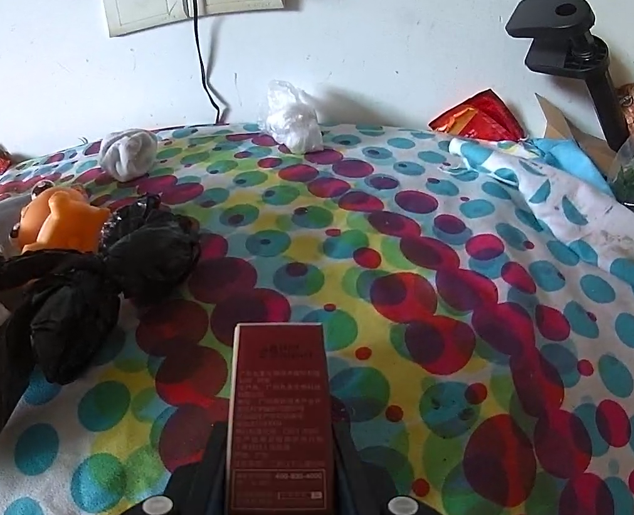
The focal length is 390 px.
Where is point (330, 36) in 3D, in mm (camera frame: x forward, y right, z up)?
(311, 17, 204)

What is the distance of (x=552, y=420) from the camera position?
0.125m

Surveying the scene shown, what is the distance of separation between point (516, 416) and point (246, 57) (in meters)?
0.349

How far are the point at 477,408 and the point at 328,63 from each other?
313mm

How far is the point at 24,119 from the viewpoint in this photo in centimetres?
34.8

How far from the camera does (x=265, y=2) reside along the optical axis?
28.4 cm

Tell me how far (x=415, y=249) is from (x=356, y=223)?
3.8cm

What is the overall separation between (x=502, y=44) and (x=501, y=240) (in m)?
0.221

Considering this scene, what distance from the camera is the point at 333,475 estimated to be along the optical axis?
0.281 feet

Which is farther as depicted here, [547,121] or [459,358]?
[547,121]

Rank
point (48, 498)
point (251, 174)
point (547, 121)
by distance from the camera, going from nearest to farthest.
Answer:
point (48, 498) → point (251, 174) → point (547, 121)

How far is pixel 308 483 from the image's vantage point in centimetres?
8.3

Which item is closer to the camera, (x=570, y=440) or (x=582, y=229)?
(x=570, y=440)

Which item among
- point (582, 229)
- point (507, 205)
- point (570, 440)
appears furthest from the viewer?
point (507, 205)

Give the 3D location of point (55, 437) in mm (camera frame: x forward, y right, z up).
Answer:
(117, -106, -69)

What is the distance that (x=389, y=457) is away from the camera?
117 mm

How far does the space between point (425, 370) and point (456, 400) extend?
18 millimetres

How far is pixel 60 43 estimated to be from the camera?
11.68 inches

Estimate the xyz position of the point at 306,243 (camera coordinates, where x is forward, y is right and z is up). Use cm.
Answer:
(21.0, -0.5, 0.8)

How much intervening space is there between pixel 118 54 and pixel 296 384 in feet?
1.236

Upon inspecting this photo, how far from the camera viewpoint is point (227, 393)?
0.452ft

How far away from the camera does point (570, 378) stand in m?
0.140

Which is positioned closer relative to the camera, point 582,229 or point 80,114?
point 582,229
